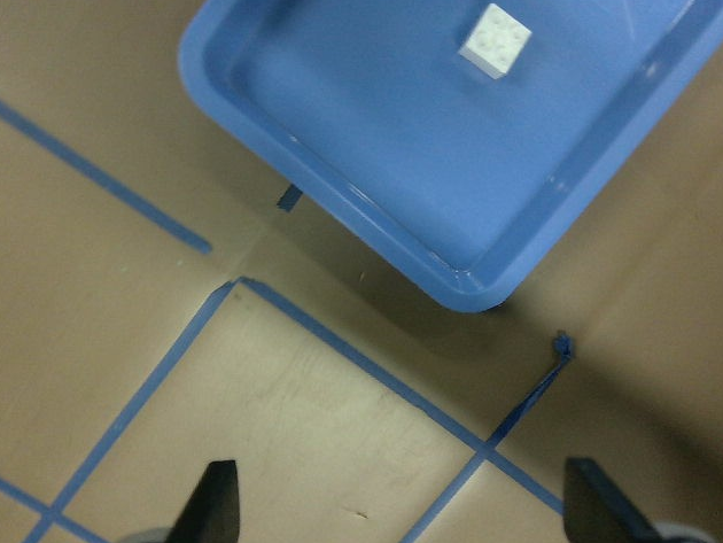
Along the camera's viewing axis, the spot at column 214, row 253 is 37.8 cm out.
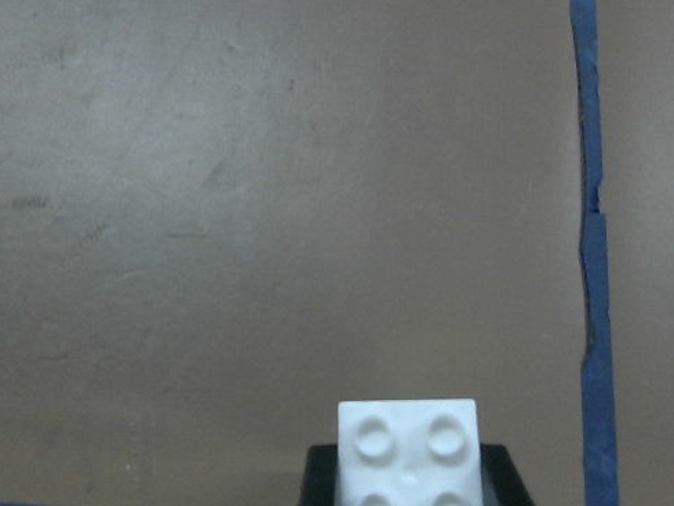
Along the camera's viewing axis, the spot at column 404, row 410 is 14.5 cm out.
